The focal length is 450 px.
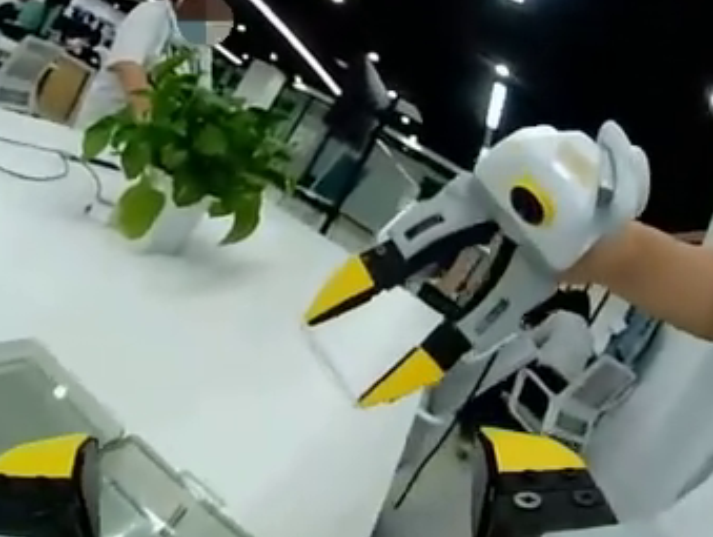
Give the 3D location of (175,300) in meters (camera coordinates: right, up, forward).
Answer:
(-0.246, -0.045, 0.570)

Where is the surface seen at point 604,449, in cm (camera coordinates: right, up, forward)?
(144.1, -101.6, 207.7)

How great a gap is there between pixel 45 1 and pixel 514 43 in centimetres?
409.3

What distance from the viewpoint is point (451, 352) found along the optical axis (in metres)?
0.235

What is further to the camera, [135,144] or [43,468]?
[135,144]

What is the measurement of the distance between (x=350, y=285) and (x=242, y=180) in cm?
45.2

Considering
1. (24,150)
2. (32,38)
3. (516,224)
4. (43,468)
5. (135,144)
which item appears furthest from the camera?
(32,38)

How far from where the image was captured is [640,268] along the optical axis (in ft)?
0.930

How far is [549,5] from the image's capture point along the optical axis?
269.2 cm

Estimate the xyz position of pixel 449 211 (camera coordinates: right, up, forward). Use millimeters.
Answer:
(55, 33, 258)

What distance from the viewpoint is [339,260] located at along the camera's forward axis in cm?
160.0

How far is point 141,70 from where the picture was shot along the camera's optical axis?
3.979ft

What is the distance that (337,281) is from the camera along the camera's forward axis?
0.245 meters

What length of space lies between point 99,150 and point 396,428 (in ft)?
1.956

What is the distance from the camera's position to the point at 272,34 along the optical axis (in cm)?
511.8

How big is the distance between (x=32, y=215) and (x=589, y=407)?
2523 millimetres

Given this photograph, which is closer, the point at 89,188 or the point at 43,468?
the point at 43,468

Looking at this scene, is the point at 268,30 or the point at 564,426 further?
the point at 268,30

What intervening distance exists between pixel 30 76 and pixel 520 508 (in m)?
3.161

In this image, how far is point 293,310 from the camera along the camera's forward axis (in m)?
0.824

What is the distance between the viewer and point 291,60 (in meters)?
5.291

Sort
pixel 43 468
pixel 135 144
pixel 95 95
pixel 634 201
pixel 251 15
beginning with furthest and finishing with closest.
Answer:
1. pixel 251 15
2. pixel 95 95
3. pixel 135 144
4. pixel 634 201
5. pixel 43 468

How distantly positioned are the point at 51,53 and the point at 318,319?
2.983 meters
